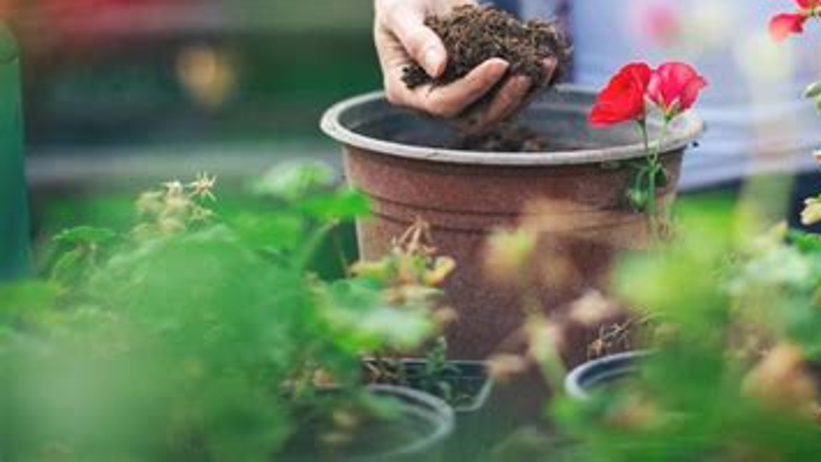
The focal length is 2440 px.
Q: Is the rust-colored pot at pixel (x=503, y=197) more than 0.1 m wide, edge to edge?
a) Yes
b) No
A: a
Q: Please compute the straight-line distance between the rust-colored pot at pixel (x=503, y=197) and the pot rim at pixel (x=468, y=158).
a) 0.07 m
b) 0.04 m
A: b
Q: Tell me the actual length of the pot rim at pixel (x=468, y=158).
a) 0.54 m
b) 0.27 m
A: b
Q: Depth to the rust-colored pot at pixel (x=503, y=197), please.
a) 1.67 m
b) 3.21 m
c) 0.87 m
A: a
